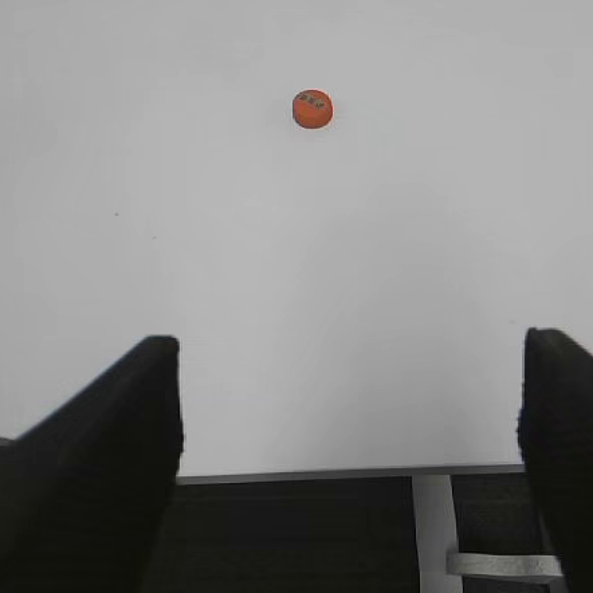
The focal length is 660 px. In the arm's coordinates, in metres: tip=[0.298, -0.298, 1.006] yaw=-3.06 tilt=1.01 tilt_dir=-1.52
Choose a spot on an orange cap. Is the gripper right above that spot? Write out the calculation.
Orange cap: pixel (311, 103)
Going straight down, the gripper lands at: (323, 570)
Error right in the image ≈ -0.013 m
Error up in the image ≈ 0.299 m
Image right, in the arm's axes = (cos(yaw), sin(yaw)) = (cos(-3.06), sin(-3.06)) = (-0.997, -0.082)
Image up, in the arm's axes = (-sin(yaw), cos(yaw)) = (0.082, -0.997)
Move = error right * image right + error up * image up = -0.013 * (-0.997, -0.082) + 0.299 * (0.082, -0.997) = (0.037, -0.297) m
Target = tip + move = (0.298, -0.298) + (0.037, -0.297) = (0.335, -0.595) m
Distance to move = sqrt(0.037^2 + (-0.297)^2) = 0.299 m
Lined up (within 0.02 m)? 0.299 >= 0.02, so no
